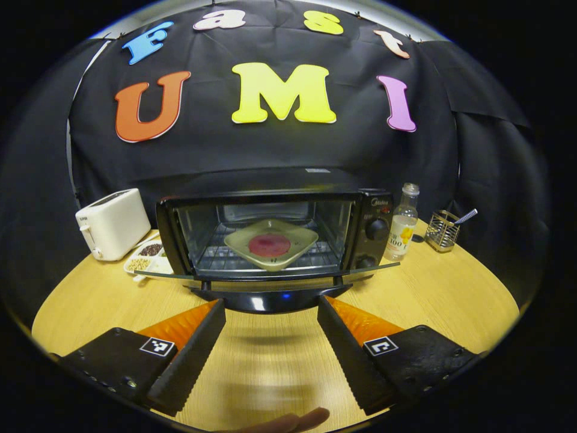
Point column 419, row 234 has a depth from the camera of 19 in.
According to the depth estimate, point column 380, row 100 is 20 in from the camera.
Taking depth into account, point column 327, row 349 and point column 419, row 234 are 18 in apart.
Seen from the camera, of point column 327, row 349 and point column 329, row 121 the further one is point column 329, row 121.
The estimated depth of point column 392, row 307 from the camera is 10 in.
